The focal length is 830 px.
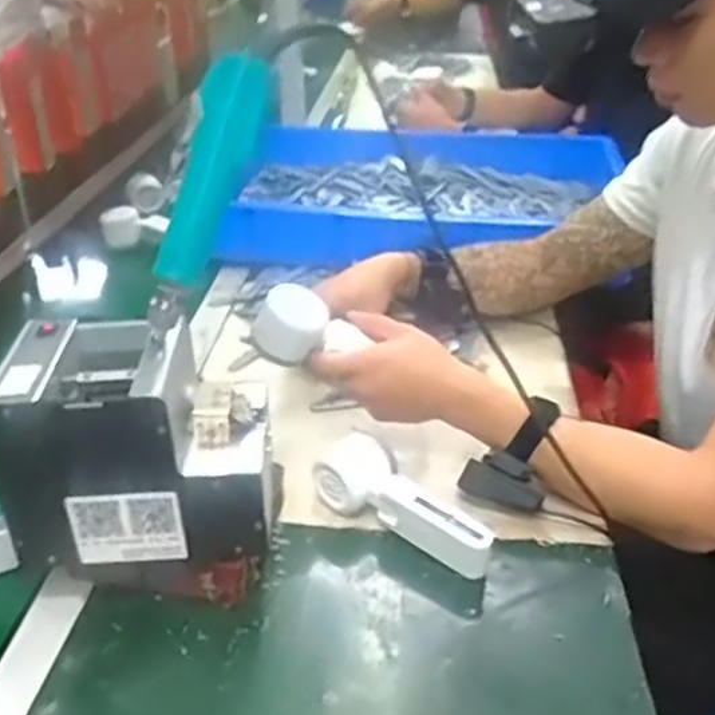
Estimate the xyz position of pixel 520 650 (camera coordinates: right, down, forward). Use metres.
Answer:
(0.113, 0.204, 0.572)

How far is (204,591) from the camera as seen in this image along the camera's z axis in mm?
589

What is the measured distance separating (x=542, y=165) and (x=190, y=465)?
38.21 inches

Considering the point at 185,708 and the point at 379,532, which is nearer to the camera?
the point at 185,708

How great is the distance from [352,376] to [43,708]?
0.349 meters

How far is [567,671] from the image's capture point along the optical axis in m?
0.557

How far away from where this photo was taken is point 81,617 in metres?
0.586

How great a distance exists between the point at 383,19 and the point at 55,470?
2369 mm

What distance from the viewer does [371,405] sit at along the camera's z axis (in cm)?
71.9

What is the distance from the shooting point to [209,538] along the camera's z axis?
1.858 feet

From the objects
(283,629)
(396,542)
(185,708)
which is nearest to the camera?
(185,708)

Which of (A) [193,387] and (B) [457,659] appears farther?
(A) [193,387]

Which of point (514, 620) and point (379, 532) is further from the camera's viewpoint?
point (379, 532)

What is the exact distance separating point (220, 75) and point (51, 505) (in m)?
0.310

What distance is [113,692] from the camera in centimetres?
52.6

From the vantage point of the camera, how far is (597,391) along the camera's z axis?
4.553 ft

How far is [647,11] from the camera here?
2.311 feet

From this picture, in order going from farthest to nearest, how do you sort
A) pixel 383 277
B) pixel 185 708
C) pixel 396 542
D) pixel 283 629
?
pixel 383 277, pixel 396 542, pixel 283 629, pixel 185 708

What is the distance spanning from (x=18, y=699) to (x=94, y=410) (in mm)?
195

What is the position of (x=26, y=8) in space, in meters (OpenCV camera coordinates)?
(-1.001, -1.049, 2.503)

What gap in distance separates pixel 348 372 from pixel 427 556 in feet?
0.551

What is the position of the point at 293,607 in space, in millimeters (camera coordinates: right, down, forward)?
(-47, 183, 595)

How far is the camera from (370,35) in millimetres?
2685
